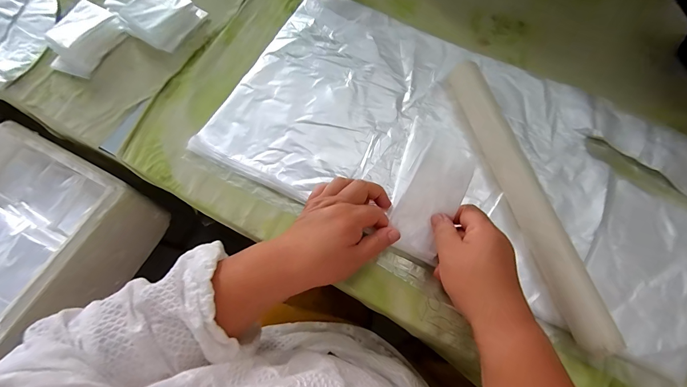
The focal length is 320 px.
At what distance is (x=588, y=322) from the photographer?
314mm

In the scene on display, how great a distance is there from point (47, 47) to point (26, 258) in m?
0.325

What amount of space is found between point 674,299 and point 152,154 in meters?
0.650

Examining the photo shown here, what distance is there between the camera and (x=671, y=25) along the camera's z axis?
0.480 metres

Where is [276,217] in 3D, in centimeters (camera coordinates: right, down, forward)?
(-8.4, 3.0, 39.7)

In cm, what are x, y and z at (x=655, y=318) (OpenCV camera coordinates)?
(33.9, 13.6, 34.6)

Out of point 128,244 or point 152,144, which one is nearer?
point 152,144

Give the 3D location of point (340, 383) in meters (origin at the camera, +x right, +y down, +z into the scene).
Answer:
(-0.002, 0.165, 0.276)

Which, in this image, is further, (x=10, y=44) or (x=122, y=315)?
(x=10, y=44)

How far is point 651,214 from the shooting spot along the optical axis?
38.3 centimetres

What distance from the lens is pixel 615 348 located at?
1.001 ft

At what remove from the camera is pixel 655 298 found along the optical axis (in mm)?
352

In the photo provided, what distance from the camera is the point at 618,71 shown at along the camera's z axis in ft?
1.518

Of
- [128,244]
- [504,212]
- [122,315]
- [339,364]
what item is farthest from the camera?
[128,244]

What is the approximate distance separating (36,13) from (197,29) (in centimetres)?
27.6

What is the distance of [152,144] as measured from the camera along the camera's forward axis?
0.438 metres

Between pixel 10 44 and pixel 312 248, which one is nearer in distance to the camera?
pixel 312 248

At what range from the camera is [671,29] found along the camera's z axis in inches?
18.86

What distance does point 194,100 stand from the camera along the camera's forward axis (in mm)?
463

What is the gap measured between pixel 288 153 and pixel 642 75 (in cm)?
51.9

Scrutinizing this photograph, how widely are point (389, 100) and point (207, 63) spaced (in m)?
0.280

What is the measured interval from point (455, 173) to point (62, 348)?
0.370 metres

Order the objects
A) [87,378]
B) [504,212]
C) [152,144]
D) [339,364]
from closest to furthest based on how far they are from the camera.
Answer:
1. [87,378]
2. [339,364]
3. [504,212]
4. [152,144]
